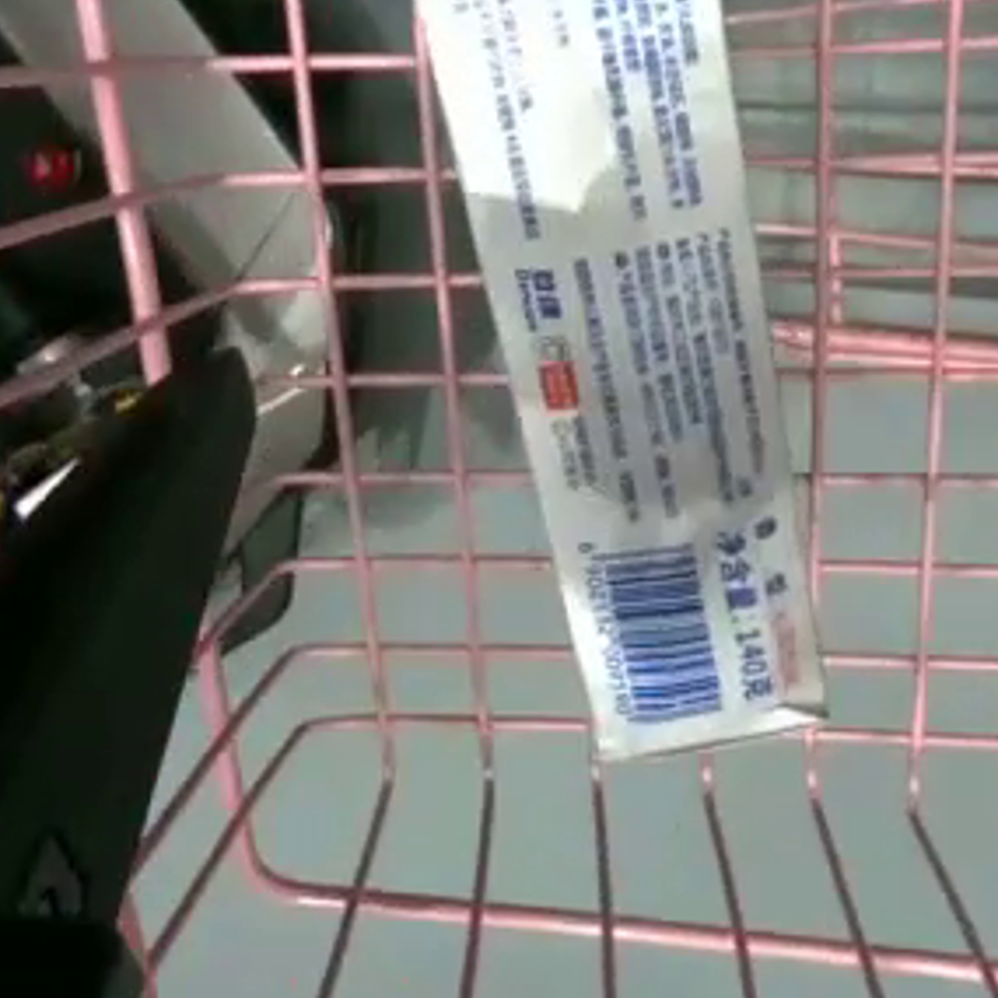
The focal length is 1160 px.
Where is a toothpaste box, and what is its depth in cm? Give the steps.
Position in the image: (625, 257)
Endpoints: (489, 287), (752, 225)
Apparent span = √((752 − 489)² + (287 − 225)²) = 270 px
Actual span ≈ 3.9 cm
Depth = focal length × actual span / apparent span = 1160 × 3.9 / 270 = 16.8 cm
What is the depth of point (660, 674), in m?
0.189
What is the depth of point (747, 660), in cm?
18.9
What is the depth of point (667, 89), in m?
0.159
